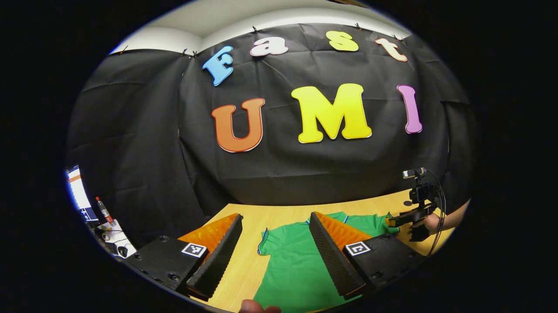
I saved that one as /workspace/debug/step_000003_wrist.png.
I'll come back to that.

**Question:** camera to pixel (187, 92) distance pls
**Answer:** I'd estimate 640 mm.

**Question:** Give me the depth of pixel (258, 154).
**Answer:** It's about 659 mm away.

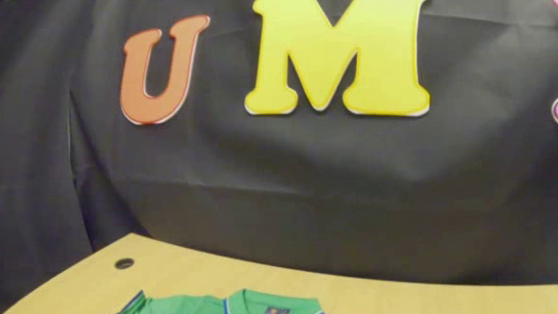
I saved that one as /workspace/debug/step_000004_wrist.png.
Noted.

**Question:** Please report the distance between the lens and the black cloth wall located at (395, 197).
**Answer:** The camera is 496 mm from the black cloth wall located at (395, 197).

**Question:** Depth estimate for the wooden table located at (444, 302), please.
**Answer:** Roughly 419 mm.

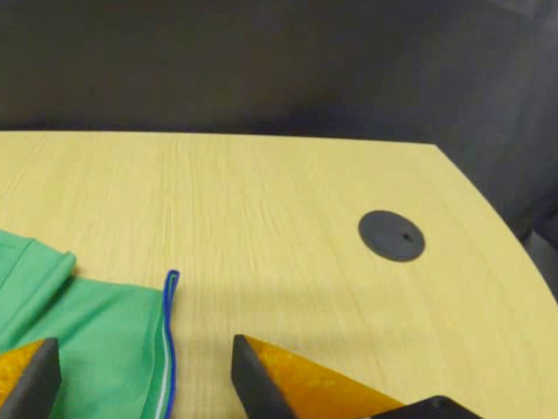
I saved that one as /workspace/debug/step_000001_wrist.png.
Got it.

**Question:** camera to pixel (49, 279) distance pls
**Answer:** It's roughly 169 mm from the lens.

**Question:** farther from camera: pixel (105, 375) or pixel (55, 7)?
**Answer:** Pixel (55, 7) is further.

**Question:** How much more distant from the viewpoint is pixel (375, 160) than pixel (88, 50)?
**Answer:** Close to 104 mm.

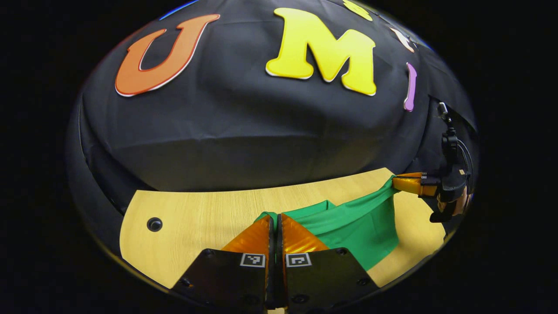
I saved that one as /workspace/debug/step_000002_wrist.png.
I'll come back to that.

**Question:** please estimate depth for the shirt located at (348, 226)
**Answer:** The shirt located at (348, 226) sits about 250 mm away.

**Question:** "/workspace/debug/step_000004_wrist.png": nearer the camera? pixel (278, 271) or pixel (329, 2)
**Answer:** Going with pixel (329, 2).

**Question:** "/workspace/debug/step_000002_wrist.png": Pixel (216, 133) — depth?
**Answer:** Estimated at 280 mm.

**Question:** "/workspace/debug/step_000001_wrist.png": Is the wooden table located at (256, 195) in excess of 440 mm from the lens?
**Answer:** No

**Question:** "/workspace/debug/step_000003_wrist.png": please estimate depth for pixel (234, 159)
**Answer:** That's 685 mm.

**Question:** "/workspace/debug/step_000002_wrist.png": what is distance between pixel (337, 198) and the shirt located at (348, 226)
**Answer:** About 129 mm apart.

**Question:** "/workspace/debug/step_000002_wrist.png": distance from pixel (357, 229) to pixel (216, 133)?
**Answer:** Around 408 mm, point to point.

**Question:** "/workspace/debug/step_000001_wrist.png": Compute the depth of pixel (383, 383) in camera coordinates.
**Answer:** It's 173 mm away.

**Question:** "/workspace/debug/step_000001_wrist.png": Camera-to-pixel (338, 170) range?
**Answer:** 329 mm or so.

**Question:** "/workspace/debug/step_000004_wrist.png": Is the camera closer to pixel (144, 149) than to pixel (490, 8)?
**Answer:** No

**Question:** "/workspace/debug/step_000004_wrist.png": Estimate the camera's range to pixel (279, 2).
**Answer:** 565 mm, roughly.

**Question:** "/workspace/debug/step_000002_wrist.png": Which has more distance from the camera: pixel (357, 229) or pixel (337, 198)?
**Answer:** That's pixel (337, 198).

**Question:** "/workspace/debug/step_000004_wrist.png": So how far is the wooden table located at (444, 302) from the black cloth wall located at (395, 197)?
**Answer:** 236 mm or so.

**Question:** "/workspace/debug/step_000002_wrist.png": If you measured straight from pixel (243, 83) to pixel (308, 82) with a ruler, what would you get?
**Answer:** About 144 mm, straight-line.

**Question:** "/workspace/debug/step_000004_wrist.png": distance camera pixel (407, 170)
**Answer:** About 480 mm.

